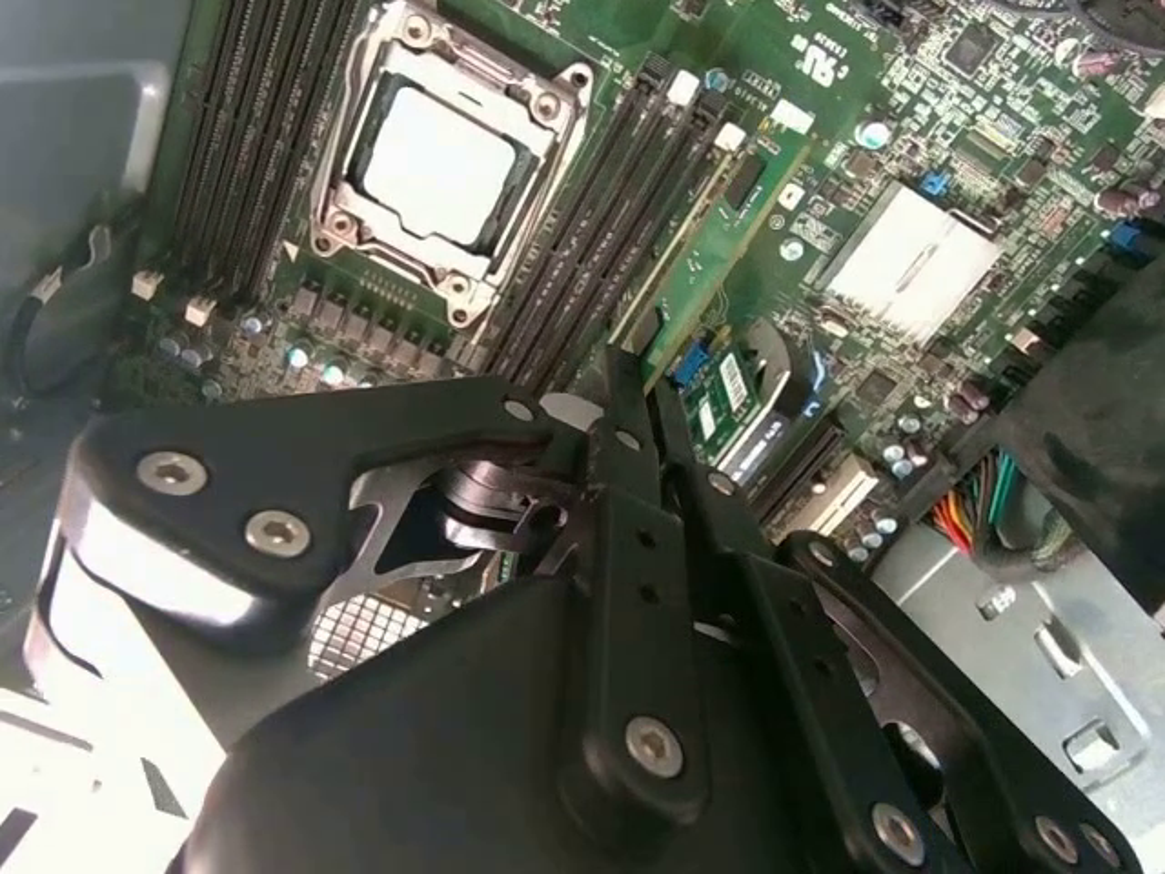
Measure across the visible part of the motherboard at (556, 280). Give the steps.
Physical span ≈ 33.8 cm
Edges: (133, 280), (1076, 280)
Span in the image = 1076 - 133 = 943 px
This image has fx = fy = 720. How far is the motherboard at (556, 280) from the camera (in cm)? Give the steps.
Distance from the camera = focal length * physical span / span in the image = 720 * 33.8 / 943 = 25.8 cm
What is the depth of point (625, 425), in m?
0.13
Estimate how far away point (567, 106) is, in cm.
23.3
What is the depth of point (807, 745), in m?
0.07
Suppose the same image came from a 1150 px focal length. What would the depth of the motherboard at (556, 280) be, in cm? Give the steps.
Distance from the camera = focal length * physical span / span in the image = 1150 * 33.8 / 943 = 41.2 cm
